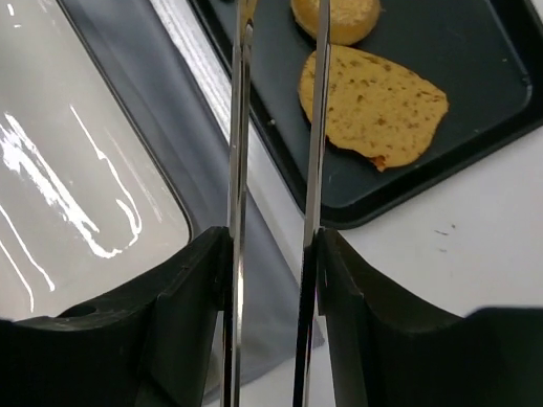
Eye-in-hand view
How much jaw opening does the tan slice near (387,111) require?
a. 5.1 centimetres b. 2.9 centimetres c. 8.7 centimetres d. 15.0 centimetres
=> c
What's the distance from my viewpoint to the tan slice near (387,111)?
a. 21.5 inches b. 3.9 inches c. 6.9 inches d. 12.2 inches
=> d
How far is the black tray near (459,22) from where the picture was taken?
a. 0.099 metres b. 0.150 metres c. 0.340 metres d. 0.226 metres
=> c
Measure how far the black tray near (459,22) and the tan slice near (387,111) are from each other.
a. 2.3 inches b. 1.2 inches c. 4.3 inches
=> c
